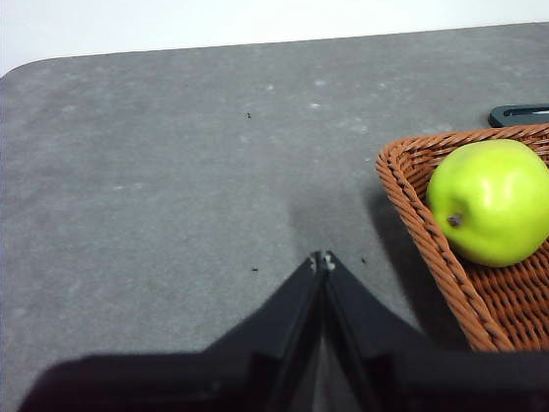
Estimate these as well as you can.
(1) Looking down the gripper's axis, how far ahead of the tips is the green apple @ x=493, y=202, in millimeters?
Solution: Approximately 103 millimeters
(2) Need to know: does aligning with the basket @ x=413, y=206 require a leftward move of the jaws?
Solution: No
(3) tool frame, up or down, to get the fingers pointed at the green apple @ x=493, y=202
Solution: Down
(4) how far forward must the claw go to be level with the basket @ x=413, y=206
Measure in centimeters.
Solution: Approximately 11.0 centimeters
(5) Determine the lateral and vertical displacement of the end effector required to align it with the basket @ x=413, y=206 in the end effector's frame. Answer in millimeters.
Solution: 51 millimeters right and 30 millimeters down
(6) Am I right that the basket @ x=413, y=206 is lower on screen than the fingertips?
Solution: No
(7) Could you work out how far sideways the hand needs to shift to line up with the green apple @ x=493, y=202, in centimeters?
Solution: 9.1 centimeters right
